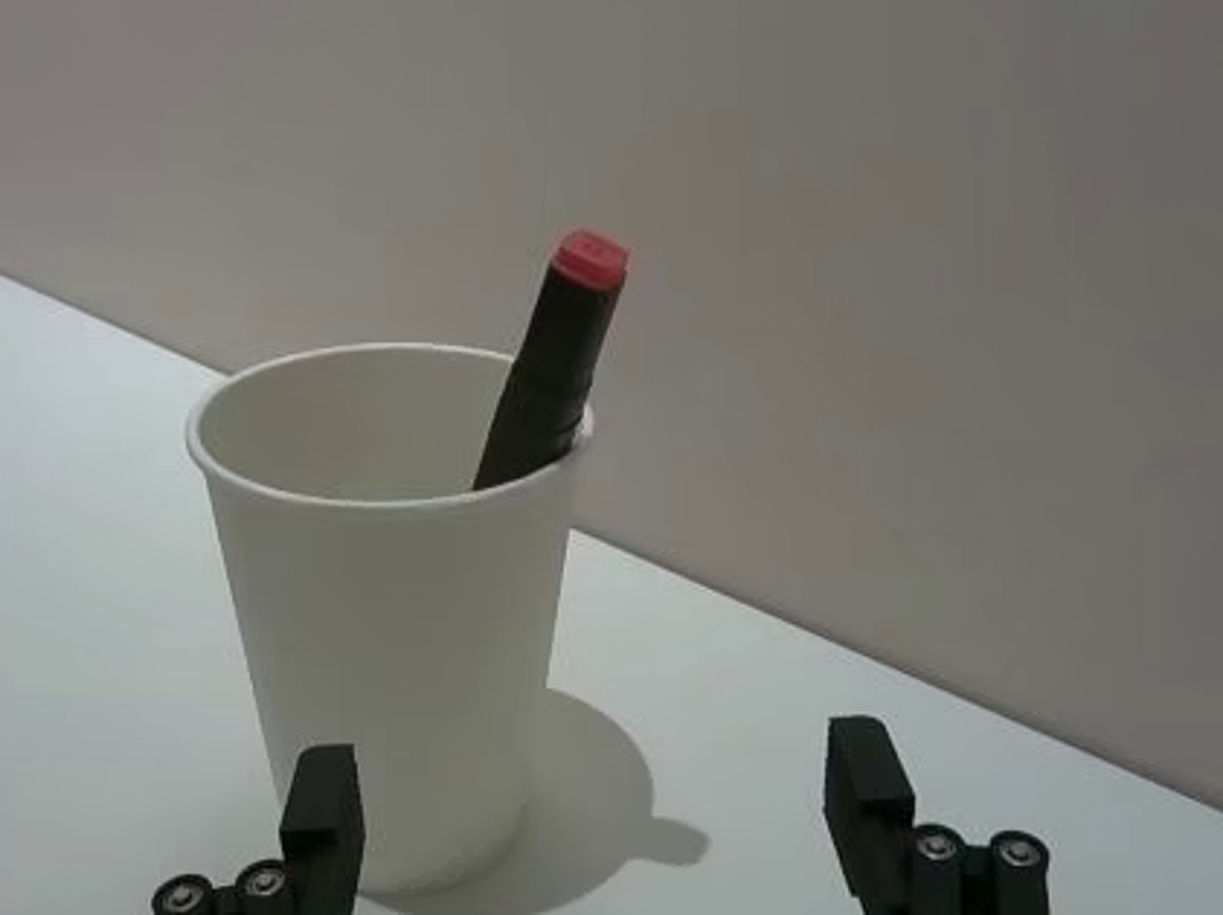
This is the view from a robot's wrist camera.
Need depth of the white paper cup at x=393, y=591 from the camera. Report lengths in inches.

Roughly 8.8 inches

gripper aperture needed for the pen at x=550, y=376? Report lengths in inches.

Roughly 0.6 inches

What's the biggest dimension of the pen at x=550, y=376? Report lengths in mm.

Roughly 52 millimeters

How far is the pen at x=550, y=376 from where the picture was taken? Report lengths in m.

Roughly 0.221 meters

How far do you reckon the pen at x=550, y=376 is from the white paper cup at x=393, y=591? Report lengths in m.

Roughly 0.052 meters

